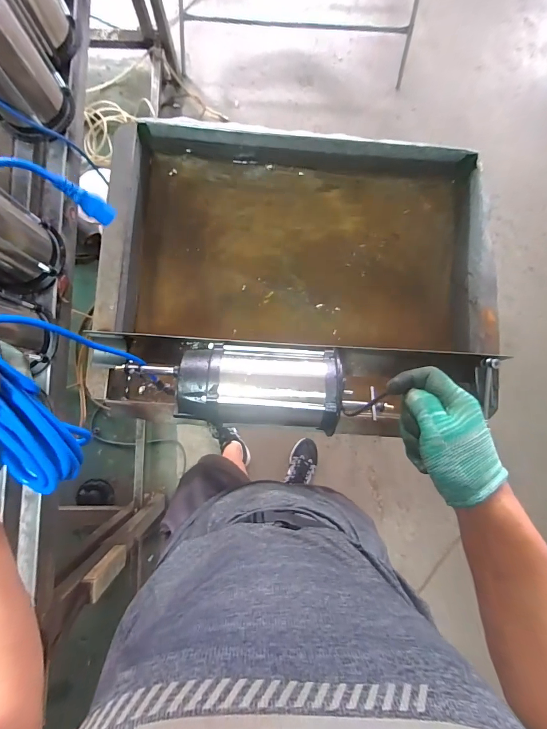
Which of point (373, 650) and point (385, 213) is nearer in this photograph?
point (373, 650)

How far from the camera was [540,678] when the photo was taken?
294mm

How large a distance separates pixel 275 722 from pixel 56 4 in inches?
40.38

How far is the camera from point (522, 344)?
147.3 centimetres

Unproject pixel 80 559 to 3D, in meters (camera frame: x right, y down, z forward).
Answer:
(-0.463, 0.467, 0.819)

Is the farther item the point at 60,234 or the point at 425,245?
the point at 425,245

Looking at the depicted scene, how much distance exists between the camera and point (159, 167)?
2.458ft

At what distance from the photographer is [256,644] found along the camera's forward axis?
0.243 meters

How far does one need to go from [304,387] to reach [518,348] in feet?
4.579

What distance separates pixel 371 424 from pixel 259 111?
4.882ft

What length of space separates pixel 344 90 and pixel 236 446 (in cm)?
156.9

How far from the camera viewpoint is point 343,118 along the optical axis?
1.484 m

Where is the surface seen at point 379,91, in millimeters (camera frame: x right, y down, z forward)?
(463, -1190, 1491)

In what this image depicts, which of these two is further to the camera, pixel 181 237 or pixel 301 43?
pixel 301 43

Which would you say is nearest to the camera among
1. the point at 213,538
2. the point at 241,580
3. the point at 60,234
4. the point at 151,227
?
the point at 241,580

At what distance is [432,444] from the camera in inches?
12.54

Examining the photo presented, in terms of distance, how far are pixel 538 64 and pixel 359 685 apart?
7.486 feet

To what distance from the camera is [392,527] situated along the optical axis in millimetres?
1361

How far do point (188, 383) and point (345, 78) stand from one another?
166.5 centimetres

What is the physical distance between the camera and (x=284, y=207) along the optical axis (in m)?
0.835

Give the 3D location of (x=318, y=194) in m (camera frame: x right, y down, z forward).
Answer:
(0.110, -0.410, 0.823)

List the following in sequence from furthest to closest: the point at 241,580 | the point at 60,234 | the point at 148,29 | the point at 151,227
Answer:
the point at 148,29, the point at 151,227, the point at 60,234, the point at 241,580

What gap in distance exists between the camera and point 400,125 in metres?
1.499
